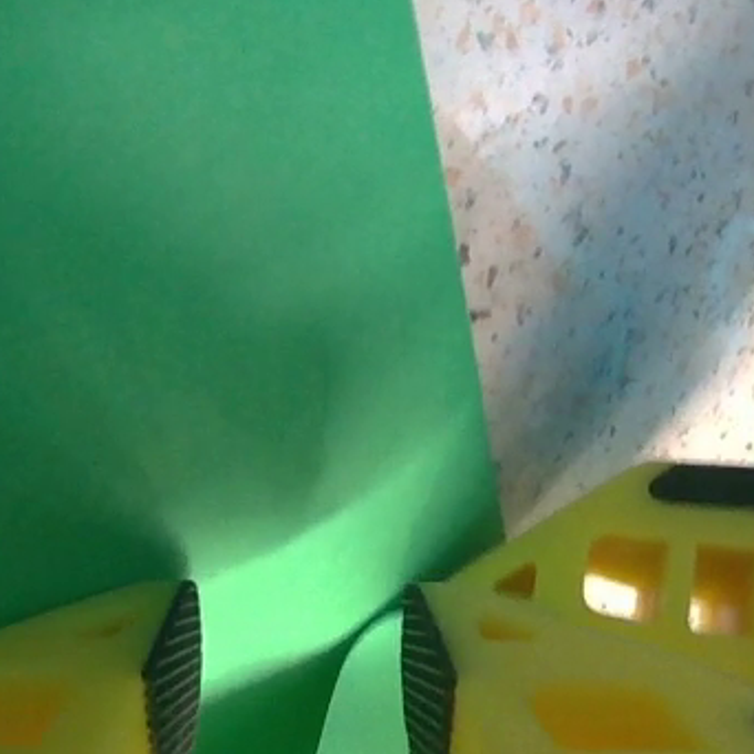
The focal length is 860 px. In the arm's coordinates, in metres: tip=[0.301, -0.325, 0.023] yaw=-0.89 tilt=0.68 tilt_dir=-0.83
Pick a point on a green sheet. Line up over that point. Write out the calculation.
Green sheet: pixel (27, 287)
Spot straight below the gripper: (256, 581)
Offset right in the image ≈ -0.022 m
Offset up in the image ≈ 0.043 m
Image right, in the arm's axes = (cos(yaw), sin(yaw)) = (cos(-0.89), sin(-0.89)) = (0.629, -0.777)
Image up, in the arm's axes = (-sin(yaw), cos(yaw)) = (0.777, 0.629)
Move = offset right · image right + offset up · image up = -0.022 · (0.629, -0.777) + 0.043 · (0.777, 0.629) = (0.020, 0.044) m
New position = tip + move = (0.301, -0.325) + (0.020, 0.044) = (0.321, -0.281) m
Length of the move = √(0.020² + 0.044²) = 0.048 m
Lined up to begin with (within 0.02 m)? 0.048 ≥ 0.02, so no
